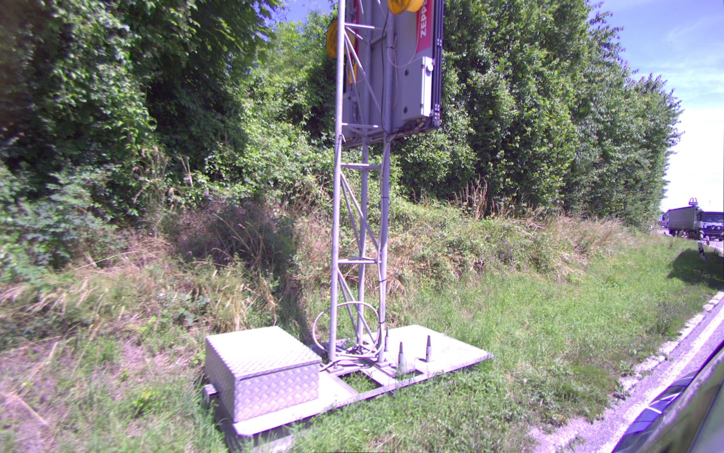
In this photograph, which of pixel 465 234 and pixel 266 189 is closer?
pixel 266 189

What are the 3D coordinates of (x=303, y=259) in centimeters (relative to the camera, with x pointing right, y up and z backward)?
(-76, -50, -533)

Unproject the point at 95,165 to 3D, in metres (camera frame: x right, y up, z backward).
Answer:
(-3.08, 0.64, -4.40)

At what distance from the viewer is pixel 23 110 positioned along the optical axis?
3.81 m

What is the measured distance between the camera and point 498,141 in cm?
934

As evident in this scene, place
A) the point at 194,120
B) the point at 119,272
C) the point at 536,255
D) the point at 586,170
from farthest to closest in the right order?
the point at 586,170 > the point at 536,255 > the point at 194,120 > the point at 119,272

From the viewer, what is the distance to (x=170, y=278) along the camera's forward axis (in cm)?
421

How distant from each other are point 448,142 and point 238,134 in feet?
16.0

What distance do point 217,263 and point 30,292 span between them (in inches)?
78.4

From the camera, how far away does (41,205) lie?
368 cm

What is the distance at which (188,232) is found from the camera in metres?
5.10

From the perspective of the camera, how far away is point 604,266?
35.4ft

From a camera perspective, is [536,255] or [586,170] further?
[586,170]

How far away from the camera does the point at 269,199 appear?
569 cm

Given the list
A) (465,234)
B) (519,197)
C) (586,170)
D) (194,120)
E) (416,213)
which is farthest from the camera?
(586,170)

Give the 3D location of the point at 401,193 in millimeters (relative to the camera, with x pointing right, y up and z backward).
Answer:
(1012, 643, -8652)

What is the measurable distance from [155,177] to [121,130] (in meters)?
0.68

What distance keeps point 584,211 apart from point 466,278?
1030cm

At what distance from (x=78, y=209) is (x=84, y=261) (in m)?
0.55

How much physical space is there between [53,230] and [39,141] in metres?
0.94

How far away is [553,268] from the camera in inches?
367

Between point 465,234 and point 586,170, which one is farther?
point 586,170

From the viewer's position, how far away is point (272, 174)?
245 inches
